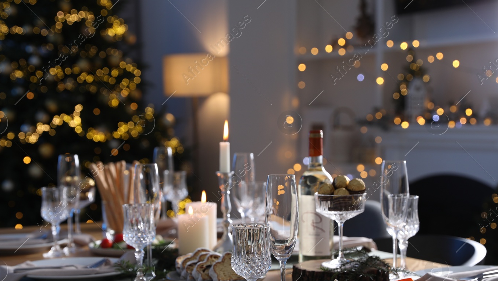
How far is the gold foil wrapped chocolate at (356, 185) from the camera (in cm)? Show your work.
Opposite edges: (346, 187), (365, 187)
True size ≈ 4.1 cm
Size in pixels = 365 - 346 = 19 px
Focal length ≈ 580 px
Distance from the camera = focal length * true size / size in pixels = 580 * 4.1 / 19 = 125.2 cm
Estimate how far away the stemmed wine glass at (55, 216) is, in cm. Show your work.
Opposite edges: (54, 187), (54, 257)
True size ≈ 21.0 cm
Size in pixels = 257 - 187 = 70 px
Distance from the camera = focal length * true size / size in pixels = 580 * 21.0 / 70 = 174.0 cm
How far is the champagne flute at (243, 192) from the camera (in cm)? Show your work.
Opposite edges: (243, 152), (243, 222)
True size ≈ 20.0 cm
Size in pixels = 222 - 152 = 70 px
Distance from the camera = focal length * true size / size in pixels = 580 * 20.0 / 70 = 165.7 cm
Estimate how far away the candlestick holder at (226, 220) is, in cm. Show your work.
Opposite edges: (225, 172), (223, 253)
True size ≈ 22.8 cm
Size in pixels = sqrt((225 - 223)^2 + (253 - 172)^2) = 81 px
Distance from the camera = focal length * true size / size in pixels = 580 * 22.8 / 81 = 163.3 cm
